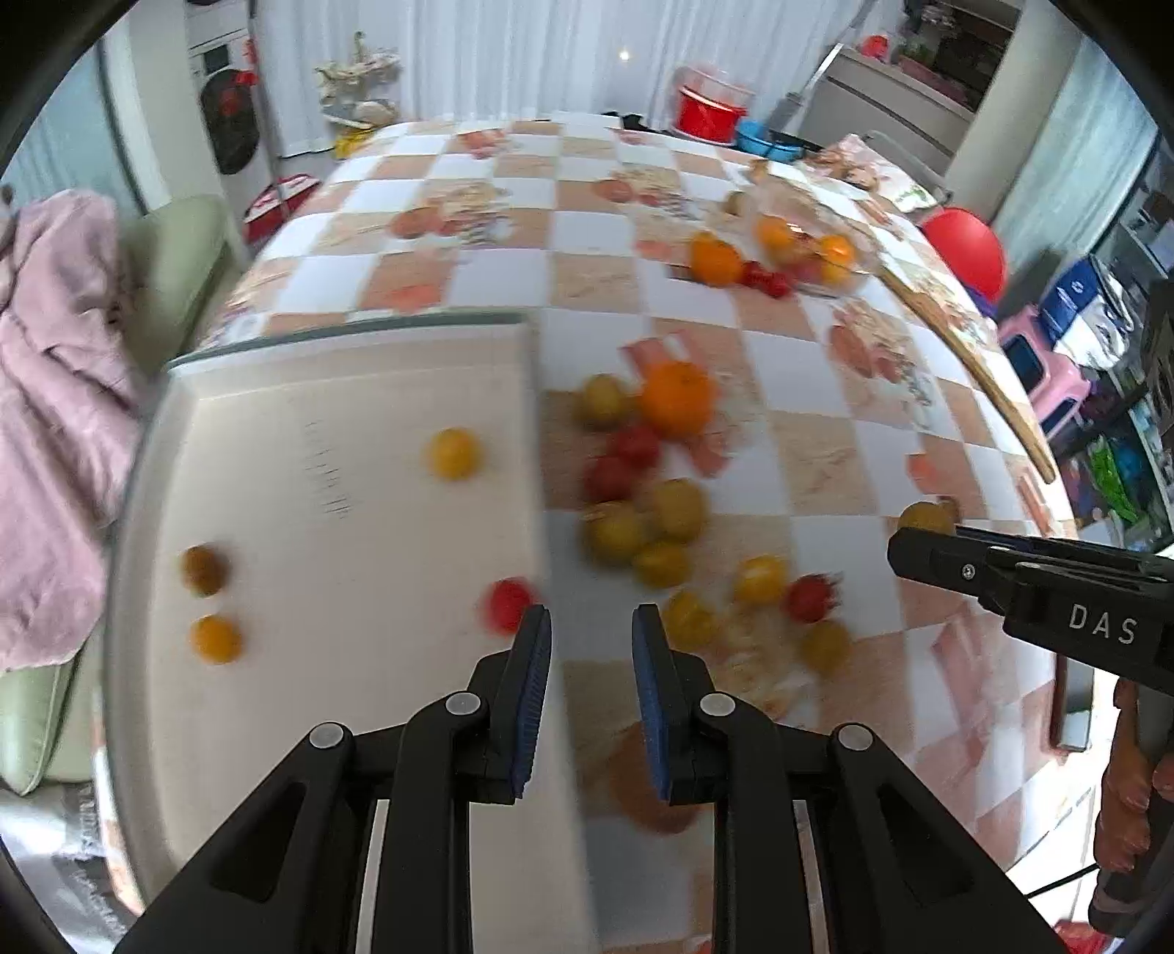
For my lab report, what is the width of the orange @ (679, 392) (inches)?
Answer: Roughly 1.3 in
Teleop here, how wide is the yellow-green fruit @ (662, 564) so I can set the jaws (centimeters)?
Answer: Roughly 2.3 cm
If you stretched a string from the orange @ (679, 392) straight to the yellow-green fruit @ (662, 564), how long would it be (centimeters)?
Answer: Roughly 8.0 cm
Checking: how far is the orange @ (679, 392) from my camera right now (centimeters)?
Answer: Roughly 20.2 cm
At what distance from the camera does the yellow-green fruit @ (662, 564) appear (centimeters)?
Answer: Roughly 17.8 cm
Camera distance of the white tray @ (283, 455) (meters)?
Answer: Roughly 0.185 m
